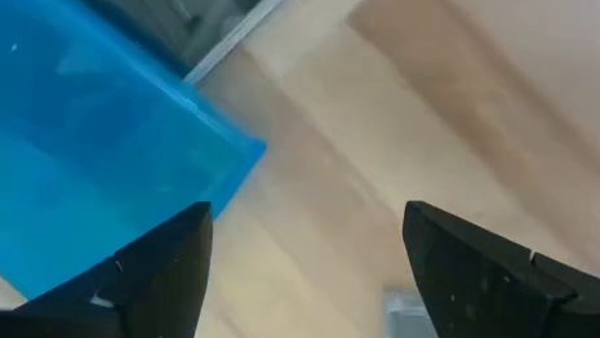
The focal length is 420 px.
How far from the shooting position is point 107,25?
0.137 m

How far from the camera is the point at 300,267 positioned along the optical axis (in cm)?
16.1

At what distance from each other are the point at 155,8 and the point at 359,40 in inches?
2.83

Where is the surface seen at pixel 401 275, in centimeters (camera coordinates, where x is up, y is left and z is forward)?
(-3.7, -3.6, 15.0)

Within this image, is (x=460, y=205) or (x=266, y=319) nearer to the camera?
(x=460, y=205)

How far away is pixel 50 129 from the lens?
149mm

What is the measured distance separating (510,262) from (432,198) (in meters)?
0.067

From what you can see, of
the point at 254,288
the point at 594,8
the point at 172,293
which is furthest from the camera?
the point at 254,288

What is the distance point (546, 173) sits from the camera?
0.126m

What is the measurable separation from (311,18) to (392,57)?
0.091 ft

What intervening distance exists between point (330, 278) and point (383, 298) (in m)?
0.020

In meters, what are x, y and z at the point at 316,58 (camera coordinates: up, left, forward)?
(0.035, -0.005, 0.133)

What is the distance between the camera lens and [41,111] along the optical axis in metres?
0.147

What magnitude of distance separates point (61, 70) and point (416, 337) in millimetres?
159

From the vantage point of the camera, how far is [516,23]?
0.116 m

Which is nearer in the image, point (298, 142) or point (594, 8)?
point (594, 8)

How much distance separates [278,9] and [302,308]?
0.367 ft

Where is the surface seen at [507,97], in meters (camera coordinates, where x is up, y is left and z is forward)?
(0.021, -0.060, 0.122)

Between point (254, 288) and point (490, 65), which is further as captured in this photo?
point (254, 288)

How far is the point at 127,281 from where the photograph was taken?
2.54 inches

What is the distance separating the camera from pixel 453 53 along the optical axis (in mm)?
122

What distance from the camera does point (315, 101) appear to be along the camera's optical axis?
138mm

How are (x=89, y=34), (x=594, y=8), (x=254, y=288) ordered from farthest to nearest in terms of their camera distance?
1. (x=254, y=288)
2. (x=89, y=34)
3. (x=594, y=8)
